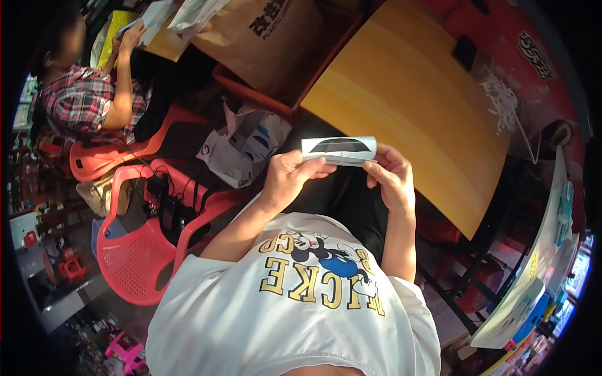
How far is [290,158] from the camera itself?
11.10 inches

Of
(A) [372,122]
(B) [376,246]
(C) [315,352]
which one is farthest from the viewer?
(B) [376,246]

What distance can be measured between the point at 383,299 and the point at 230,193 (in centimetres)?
69.9

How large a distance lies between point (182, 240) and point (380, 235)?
55.5cm

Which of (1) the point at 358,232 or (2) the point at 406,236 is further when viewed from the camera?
(1) the point at 358,232

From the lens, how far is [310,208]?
0.52 metres

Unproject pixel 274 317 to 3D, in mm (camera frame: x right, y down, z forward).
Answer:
(-32, 142, 172)

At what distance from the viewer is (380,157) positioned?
310mm

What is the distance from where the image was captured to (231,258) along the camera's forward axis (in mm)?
329

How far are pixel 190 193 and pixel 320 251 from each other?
1.984ft

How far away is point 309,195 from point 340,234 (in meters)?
0.16

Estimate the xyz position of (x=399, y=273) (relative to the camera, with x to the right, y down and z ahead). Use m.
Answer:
(0.197, 0.180, 0.334)

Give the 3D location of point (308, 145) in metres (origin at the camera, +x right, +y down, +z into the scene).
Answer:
(0.006, -0.062, 0.287)

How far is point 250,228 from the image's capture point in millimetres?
308

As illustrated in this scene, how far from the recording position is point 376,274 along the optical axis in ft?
0.94

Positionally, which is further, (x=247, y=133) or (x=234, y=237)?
(x=247, y=133)

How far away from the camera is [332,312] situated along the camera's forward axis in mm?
203

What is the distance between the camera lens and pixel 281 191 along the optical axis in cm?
28.4

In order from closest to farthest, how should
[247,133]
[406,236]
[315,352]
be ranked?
1. [315,352]
2. [406,236]
3. [247,133]

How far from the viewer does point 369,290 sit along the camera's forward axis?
23.7 cm

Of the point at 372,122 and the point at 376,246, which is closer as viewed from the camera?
the point at 372,122

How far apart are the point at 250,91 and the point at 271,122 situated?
0.502 feet

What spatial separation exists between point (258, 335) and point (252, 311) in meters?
0.03
